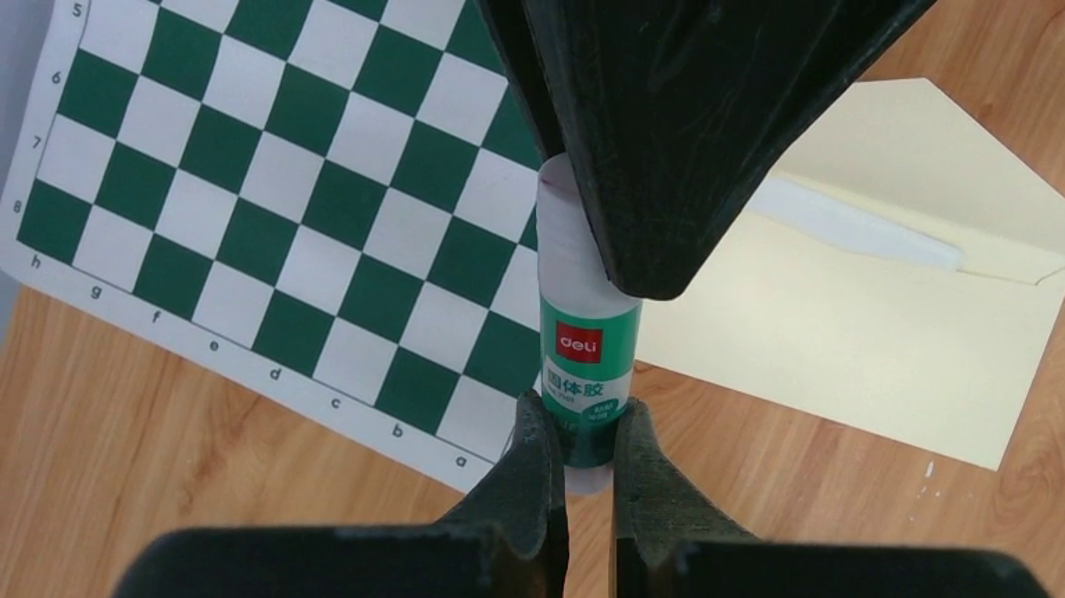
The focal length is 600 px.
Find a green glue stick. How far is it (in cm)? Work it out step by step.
Position in the image: (590, 312)
Opposite edges: (542, 324), (638, 322)
Apparent span = sqrt((638 - 542)^2 + (324 - 322)^2) = 96 px
Actual span ≈ 1.7 cm
Distance = focal length * actual span / apparent span = 600 * 1.7 / 96 = 10.6 cm
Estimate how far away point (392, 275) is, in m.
0.314
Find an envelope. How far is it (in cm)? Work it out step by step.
Position in the image: (864, 311)
Opposite edges: (810, 413), (945, 96)
Apparent span = sqrt((945 - 810)^2 + (413 - 96)^2) = 345 px
Actual span ≈ 15.5 cm
Distance = focal length * actual span / apparent span = 600 * 15.5 / 345 = 27.0 cm
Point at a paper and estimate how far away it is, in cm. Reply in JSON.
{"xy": [271, 186], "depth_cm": 31.5}
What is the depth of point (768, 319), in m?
0.301
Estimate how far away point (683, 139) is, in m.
0.073
